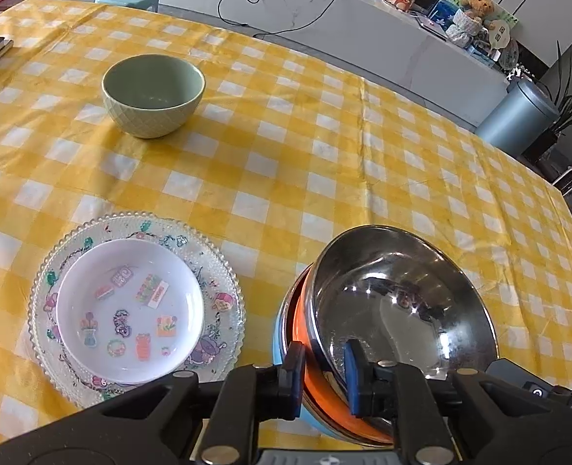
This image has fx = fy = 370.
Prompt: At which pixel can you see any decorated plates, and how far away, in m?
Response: <131, 312>, 0.218m

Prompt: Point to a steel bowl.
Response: <401, 307>

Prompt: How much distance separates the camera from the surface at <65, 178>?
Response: 0.272m

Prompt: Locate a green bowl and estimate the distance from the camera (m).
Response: <153, 95>, 0.336m

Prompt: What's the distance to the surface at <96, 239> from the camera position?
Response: 0.239m

